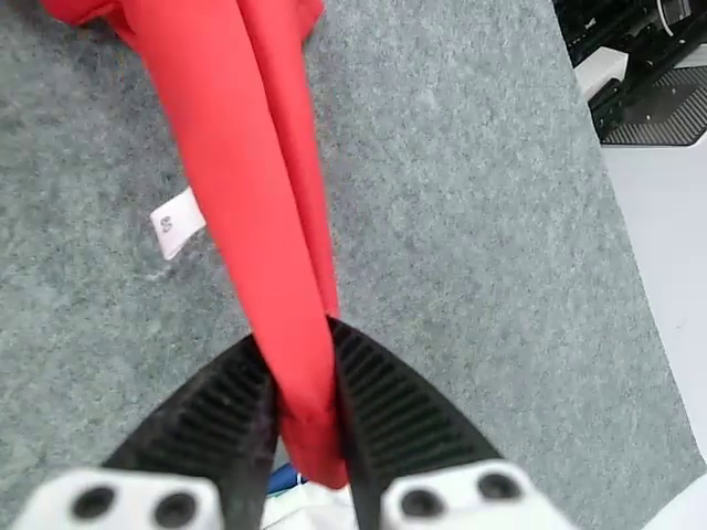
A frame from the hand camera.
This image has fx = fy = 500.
**Question:** Looking at this photo, is the surface at <398, 272> farther from the camera than the surface at <415, 402>?
**Answer:** Yes

**Question:** Looking at this photo, is the surface at <672, 66> farther from the camera than the surface at <478, 171>?
**Answer:** Yes

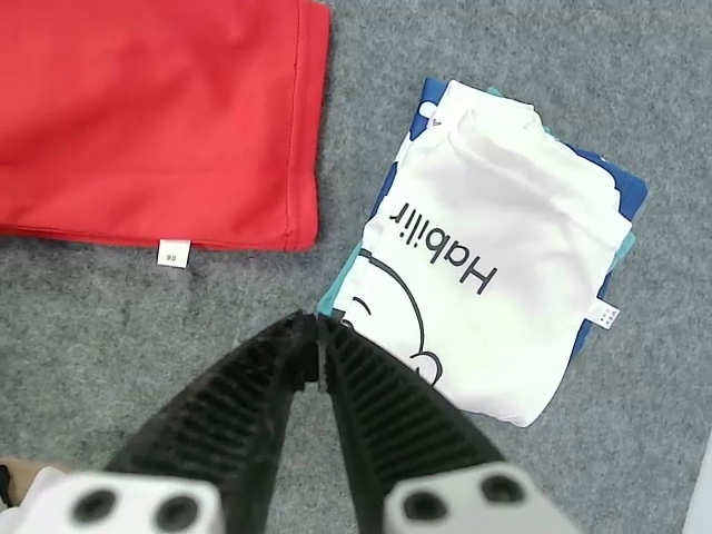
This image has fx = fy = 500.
**Question:** Looking at this photo, is the surface at <20, 333> farther from the camera than the surface at <483, 404>?
**Answer:** No

**Question:** Looking at this photo, is the surface at <83, 517> farther from the camera than the surface at <83, 135>?
**Answer:** No

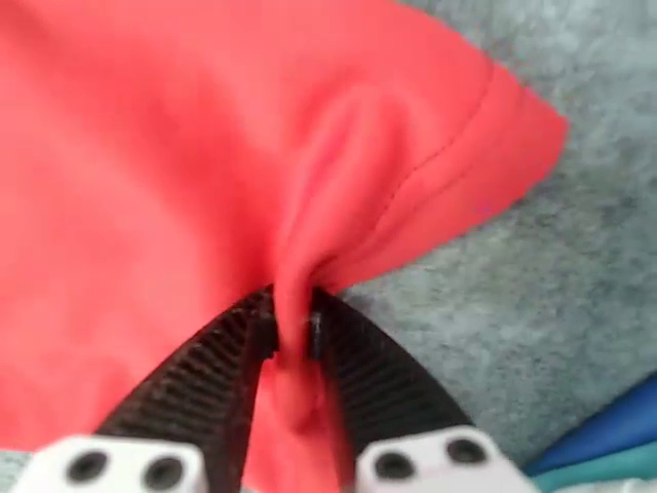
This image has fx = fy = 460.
**Question:** Looking at this photo, is the surface at <267, 291> farther from the camera than the surface at <588, 54>?
**Answer:** Yes

**Question:** Looking at this photo, is the surface at <79, 373> farther from the camera than the surface at <386, 235>?
**Answer:** Yes

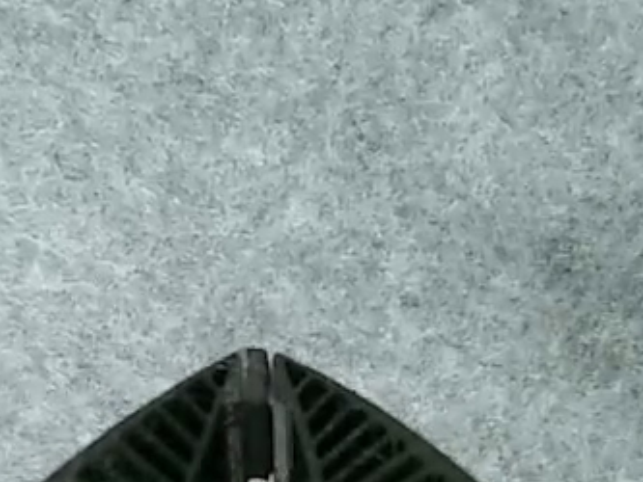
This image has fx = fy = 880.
**Question:** Looking at this photo, is the surface at <609, 403> farther from the camera than the surface at <313, 454>?
**Answer:** Yes

